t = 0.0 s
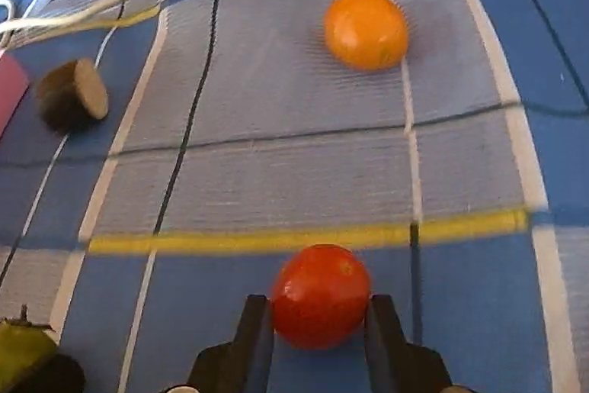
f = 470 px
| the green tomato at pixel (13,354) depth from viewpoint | 119 millimeters |
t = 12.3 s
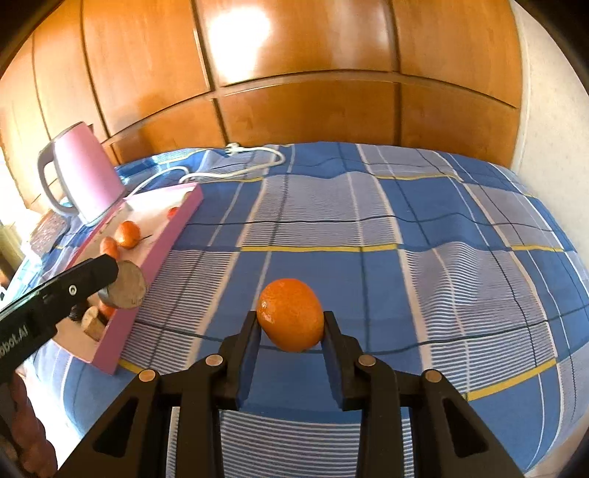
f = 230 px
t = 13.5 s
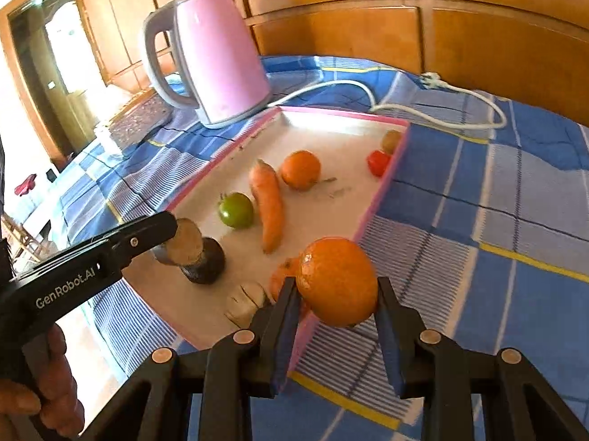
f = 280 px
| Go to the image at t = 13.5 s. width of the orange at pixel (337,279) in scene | 30 millimeters |
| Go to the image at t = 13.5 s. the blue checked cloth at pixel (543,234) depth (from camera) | 201 millimeters |
